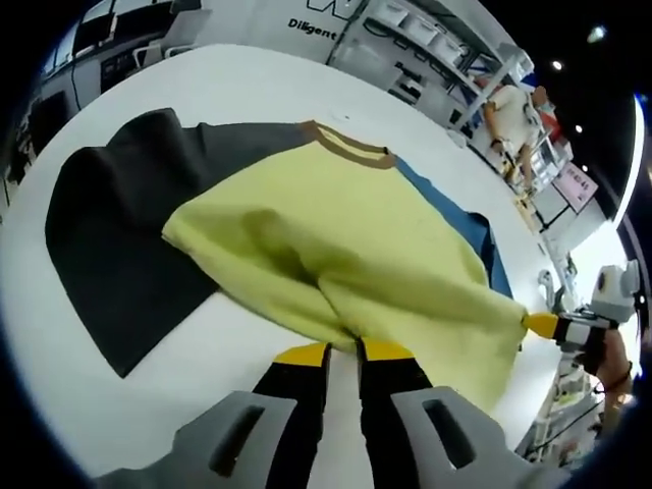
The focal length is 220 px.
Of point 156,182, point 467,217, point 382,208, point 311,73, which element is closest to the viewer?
point 156,182

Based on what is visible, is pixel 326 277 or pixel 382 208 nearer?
pixel 326 277

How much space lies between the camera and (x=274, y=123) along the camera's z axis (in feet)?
0.736

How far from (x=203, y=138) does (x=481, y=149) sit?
1.516m

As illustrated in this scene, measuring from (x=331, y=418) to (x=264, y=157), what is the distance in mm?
210

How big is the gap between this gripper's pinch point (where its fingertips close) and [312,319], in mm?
10

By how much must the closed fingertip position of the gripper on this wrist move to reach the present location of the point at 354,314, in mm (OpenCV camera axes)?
(17, -8, 3)

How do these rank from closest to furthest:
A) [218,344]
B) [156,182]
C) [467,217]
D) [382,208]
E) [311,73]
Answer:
[218,344], [156,182], [382,208], [467,217], [311,73]

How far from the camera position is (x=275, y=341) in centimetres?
11.0

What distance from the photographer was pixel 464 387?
5.20 inches

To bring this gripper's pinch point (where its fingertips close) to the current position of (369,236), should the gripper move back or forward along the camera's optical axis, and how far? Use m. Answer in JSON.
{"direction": "forward", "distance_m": 0.058}

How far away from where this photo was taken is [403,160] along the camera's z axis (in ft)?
1.072

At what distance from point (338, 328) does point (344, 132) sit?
271 millimetres

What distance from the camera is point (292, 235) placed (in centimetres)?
12.5

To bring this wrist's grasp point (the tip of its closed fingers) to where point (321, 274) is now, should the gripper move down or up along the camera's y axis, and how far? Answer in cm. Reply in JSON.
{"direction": "up", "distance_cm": 3.2}

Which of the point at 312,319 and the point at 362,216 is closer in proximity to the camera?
the point at 312,319

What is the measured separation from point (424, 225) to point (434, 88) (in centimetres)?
231.9

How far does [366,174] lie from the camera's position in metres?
0.235

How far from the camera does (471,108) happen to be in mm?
1650

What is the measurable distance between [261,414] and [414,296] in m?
0.117

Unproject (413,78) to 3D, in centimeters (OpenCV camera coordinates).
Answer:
(101.6, -205.0, 195.5)

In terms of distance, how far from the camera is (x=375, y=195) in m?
0.221

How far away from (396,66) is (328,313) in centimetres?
284.5

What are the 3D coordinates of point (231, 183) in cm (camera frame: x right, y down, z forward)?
(-7.8, -4.7, 15.2)

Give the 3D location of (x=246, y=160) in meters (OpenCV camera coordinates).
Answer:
(-0.075, -0.074, 0.171)

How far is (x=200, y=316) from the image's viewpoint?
0.099 m

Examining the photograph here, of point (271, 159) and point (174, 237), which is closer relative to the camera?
point (174, 237)
